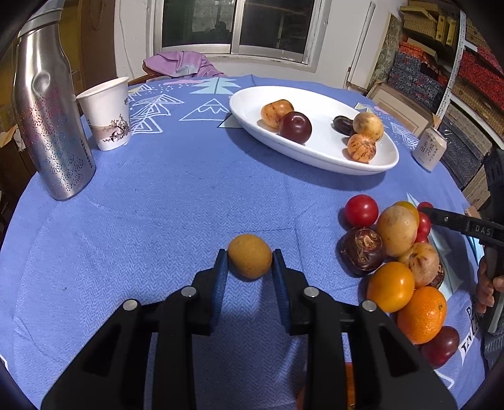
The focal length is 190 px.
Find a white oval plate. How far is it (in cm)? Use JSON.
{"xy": [324, 104], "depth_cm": 31.8}
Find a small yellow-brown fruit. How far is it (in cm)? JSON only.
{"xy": [249, 257], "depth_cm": 11.0}
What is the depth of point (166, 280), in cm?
11.4
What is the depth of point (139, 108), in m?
0.274
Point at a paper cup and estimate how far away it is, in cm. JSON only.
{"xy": [106, 117], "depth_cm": 16.4}
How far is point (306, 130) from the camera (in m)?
0.196
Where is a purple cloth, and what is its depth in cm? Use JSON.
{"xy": [183, 64], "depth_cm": 73.9}
